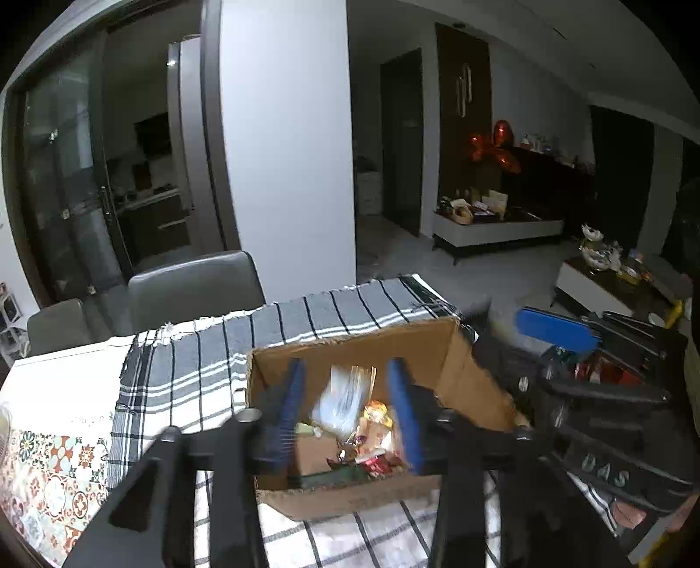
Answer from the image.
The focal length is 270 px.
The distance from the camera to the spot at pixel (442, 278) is 2.1 m.
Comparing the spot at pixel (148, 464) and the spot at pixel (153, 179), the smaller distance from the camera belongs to the spot at pixel (148, 464).
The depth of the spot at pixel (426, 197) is 2.5 m.
